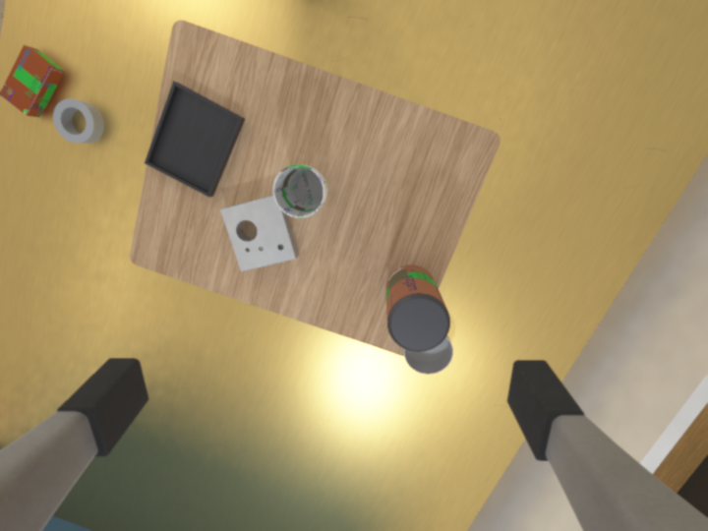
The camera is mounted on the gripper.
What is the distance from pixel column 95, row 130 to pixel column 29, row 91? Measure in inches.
3.3
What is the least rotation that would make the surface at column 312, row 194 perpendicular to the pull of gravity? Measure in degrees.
1
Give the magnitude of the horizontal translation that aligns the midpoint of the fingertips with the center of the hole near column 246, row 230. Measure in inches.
6.1
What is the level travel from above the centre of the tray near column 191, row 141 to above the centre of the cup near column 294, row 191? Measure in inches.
6.1
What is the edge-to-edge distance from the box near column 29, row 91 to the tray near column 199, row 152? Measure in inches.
5.2
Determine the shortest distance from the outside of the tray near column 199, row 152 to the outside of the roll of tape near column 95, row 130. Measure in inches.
2.7
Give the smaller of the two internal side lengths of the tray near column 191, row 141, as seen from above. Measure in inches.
3.2
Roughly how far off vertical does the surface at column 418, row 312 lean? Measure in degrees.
90
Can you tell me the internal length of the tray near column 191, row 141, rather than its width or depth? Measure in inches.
3.9
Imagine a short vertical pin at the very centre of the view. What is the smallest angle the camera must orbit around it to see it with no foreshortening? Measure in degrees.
75
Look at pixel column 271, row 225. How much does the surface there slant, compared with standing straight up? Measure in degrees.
90
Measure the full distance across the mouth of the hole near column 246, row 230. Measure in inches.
1.1
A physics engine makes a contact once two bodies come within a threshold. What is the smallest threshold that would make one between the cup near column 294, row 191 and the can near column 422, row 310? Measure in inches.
4.9
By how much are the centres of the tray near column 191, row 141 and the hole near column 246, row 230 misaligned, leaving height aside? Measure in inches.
5.0
